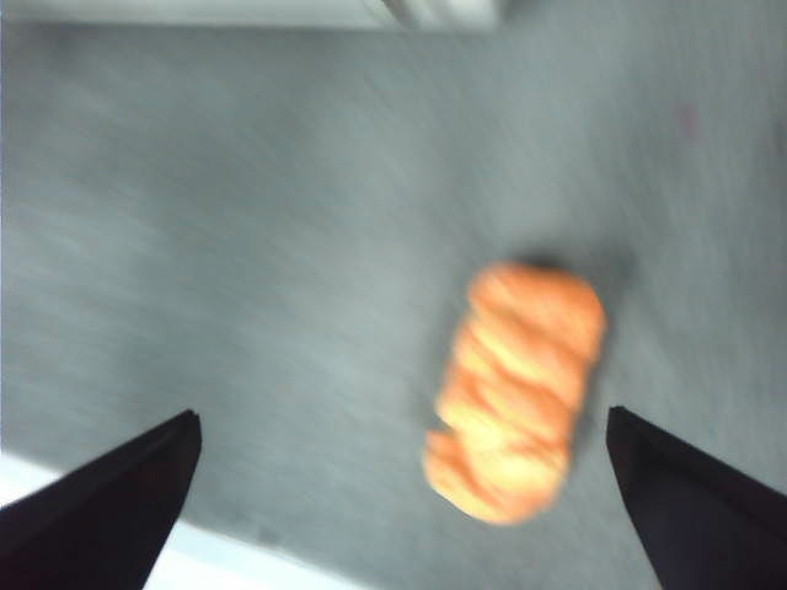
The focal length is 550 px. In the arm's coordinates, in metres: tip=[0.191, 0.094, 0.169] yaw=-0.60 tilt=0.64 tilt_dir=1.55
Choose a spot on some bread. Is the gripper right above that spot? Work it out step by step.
Bread: pixel (517, 391)
Where the gripper would land: (506, 405)
Error right in the image ~ 0.005 m
Error up in the image ~ 0.006 m
Image right, in the arm's axes = (cos(yaw), sin(yaw)) = (cos(-0.60), sin(-0.60)) = (0.825, -0.565)
Image up, in the arm's axes = (-sin(yaw), cos(yaw)) = (0.565, 0.825)
Move = error right * image right + error up * image up = 0.005 * (0.825, -0.565) + 0.006 * (0.565, 0.825) = (0.008, 0.002) m
Target = tip + move = (0.191, 0.094) + (0.008, 0.002) = (0.199, 0.096) m
Length of the move = sqrt(0.008**2 + 0.002**2) = 0.008 m
Lined up (within 0.02 m)? 0.008 < 0.02, so yes
